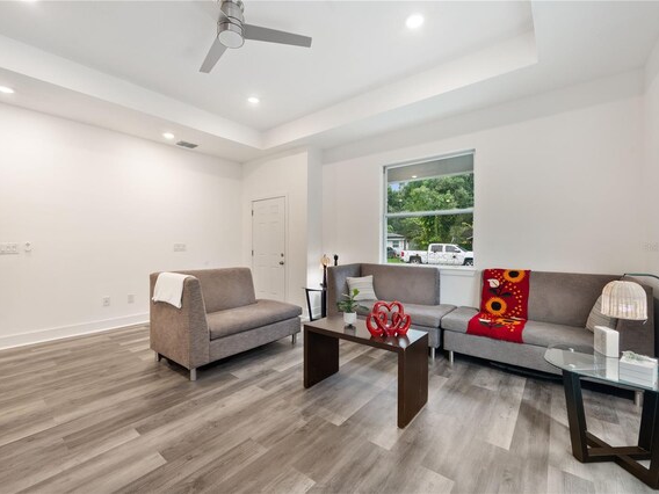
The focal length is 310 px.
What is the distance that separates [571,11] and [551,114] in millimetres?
1316

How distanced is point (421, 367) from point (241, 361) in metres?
1.78

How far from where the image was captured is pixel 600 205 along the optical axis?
3148mm

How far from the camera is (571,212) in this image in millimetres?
3277

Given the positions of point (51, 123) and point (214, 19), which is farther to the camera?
point (51, 123)

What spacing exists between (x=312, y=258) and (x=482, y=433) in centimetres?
337

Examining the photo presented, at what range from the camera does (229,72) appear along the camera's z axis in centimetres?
327

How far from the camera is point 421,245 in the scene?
4312 millimetres

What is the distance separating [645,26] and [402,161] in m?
2.44

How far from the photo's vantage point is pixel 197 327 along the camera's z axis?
103 inches

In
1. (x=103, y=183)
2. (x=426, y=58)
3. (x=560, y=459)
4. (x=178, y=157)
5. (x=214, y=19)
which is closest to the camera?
(x=560, y=459)

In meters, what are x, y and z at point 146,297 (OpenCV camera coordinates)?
(-2.78, 0.77, 4.49)

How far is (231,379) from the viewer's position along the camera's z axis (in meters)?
2.67

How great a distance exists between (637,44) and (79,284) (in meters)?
6.27

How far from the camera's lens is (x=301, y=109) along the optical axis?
423 cm

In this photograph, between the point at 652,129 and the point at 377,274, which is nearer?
the point at 652,129

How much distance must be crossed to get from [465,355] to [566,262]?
1406 mm

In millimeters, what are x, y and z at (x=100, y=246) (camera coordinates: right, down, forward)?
(-3165, -7, 4047)

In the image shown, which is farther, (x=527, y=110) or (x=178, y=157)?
(x=178, y=157)

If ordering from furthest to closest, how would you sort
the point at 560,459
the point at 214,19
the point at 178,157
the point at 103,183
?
the point at 178,157 → the point at 103,183 → the point at 214,19 → the point at 560,459

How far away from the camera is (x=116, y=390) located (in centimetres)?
242

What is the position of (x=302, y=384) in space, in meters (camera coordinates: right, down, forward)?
(-0.24, 1.18, 2.62)

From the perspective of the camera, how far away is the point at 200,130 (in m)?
4.11
